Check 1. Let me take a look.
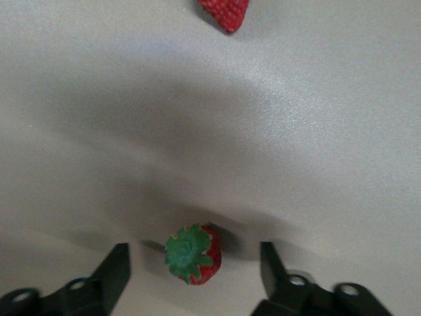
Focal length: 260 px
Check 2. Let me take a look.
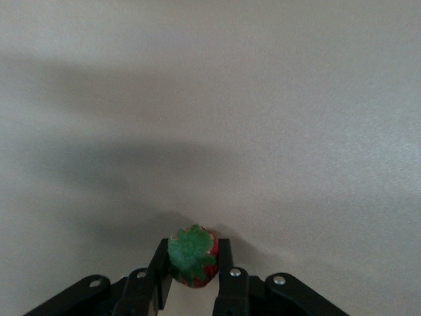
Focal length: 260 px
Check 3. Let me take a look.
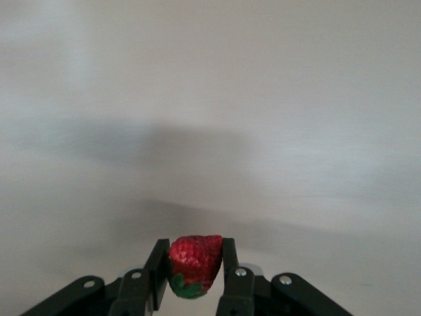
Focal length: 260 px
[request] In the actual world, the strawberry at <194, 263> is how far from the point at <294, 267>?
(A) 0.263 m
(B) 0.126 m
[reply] (B)
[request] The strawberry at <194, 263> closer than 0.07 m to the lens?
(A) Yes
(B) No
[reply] (B)
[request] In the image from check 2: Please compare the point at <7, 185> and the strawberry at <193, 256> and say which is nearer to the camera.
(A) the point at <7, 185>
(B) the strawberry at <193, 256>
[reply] (B)
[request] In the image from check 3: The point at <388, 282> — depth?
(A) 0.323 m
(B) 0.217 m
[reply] (B)
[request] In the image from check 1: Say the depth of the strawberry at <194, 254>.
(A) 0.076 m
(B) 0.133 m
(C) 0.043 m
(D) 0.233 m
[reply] (B)
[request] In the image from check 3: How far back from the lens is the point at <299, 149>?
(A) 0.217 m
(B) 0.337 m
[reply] (A)
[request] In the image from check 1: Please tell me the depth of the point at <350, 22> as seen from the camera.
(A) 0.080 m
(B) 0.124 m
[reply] (B)
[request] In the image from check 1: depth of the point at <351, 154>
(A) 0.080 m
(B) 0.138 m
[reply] (B)
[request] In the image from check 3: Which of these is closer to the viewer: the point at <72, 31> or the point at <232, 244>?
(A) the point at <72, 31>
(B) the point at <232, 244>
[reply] (B)
